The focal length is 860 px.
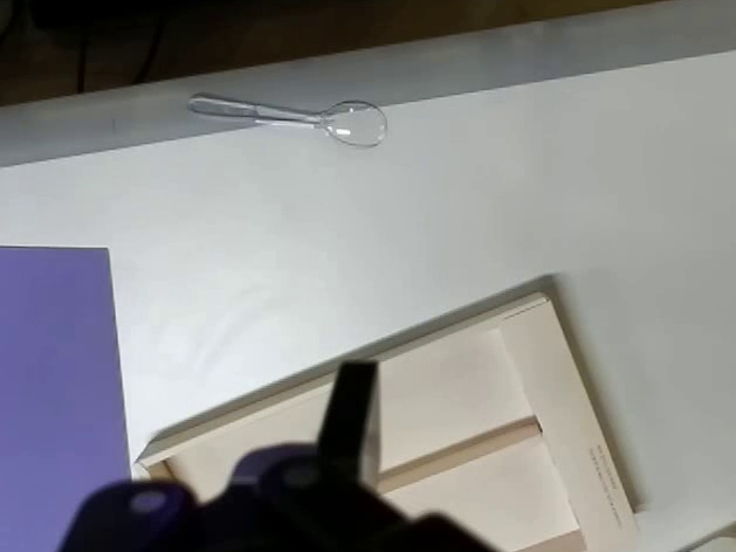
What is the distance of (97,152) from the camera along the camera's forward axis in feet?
1.786

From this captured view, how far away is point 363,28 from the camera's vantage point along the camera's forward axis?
4.092 ft

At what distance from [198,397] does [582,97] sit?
0.314 metres

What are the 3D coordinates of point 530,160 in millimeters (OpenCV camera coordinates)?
(103, -72, 534)

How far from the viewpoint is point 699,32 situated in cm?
51.4

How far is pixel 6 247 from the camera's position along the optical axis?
56.0cm

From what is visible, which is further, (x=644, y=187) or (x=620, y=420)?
(x=620, y=420)

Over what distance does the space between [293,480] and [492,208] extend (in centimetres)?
44.3

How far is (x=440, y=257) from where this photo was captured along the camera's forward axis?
1.804 ft

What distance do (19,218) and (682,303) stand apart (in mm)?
425

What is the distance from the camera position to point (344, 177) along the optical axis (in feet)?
1.774

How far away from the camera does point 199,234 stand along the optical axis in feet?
1.815

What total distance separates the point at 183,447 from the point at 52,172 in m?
0.191

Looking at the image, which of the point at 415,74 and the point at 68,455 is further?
the point at 68,455

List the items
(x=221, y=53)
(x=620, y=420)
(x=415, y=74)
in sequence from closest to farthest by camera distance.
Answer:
(x=415, y=74), (x=620, y=420), (x=221, y=53)

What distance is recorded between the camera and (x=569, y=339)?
0.559 meters

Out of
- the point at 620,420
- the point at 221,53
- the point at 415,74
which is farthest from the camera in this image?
the point at 221,53

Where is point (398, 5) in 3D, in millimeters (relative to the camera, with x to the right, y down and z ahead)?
(46, -386, 1238)

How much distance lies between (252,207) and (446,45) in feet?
0.513

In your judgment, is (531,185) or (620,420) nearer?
(531,185)

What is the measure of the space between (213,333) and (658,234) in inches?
11.63

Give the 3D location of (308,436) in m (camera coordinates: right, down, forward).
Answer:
(-0.039, 0.108, 0.578)

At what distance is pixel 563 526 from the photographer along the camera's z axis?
0.588m
